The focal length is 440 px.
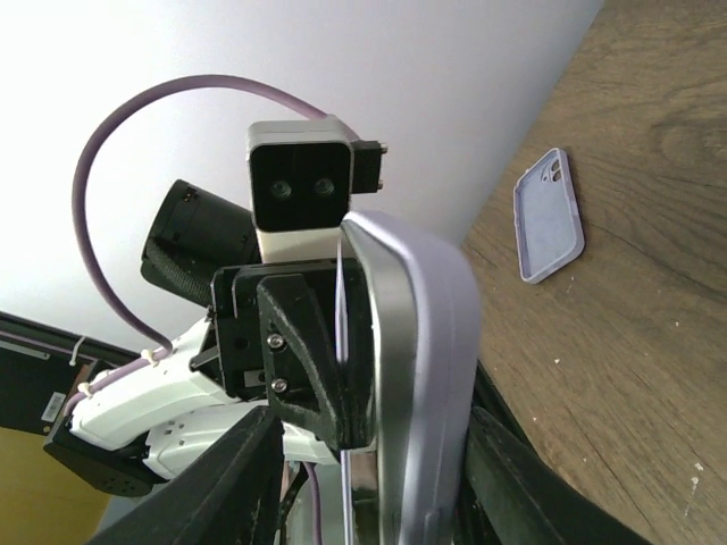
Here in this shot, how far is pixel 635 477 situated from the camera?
0.292m

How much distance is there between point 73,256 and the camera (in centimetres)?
64.6

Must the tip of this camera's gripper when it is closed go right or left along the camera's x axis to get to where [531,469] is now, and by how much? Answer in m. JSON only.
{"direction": "right", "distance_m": 0.023}

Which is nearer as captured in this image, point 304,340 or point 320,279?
point 304,340

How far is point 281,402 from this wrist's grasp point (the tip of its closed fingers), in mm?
99

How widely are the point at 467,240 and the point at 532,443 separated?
0.311 meters

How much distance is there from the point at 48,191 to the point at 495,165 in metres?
0.637

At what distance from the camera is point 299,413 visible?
176mm

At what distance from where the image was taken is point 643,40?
0.442 metres

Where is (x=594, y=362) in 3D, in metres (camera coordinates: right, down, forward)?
(0.188, 0.073, 0.355)

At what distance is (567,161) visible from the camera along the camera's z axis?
0.477 metres

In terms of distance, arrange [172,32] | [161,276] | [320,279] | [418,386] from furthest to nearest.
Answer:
1. [172,32]
2. [161,276]
3. [320,279]
4. [418,386]

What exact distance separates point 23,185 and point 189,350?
0.439 meters

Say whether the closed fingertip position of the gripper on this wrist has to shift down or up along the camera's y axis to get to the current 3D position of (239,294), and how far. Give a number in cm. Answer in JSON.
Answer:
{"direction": "up", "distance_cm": 2.5}

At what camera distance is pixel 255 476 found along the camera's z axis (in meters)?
0.071

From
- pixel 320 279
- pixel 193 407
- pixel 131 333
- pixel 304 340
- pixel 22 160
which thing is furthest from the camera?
pixel 131 333

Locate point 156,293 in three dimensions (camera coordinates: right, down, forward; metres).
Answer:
(-0.318, 0.033, 0.683)

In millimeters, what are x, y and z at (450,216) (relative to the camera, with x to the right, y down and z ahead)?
(140, -88, 695)

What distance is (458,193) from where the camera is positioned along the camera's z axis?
0.682 meters

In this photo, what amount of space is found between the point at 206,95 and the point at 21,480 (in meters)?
2.996

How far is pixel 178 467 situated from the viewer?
442 mm

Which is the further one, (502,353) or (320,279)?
(502,353)

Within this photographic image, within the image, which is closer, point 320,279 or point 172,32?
point 320,279

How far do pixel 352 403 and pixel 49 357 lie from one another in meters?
0.769

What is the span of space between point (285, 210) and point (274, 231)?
0.011 metres

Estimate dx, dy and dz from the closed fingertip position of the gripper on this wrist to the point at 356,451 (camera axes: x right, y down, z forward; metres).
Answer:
(-0.003, 0.022, 0.043)

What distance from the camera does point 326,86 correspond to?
0.596 metres
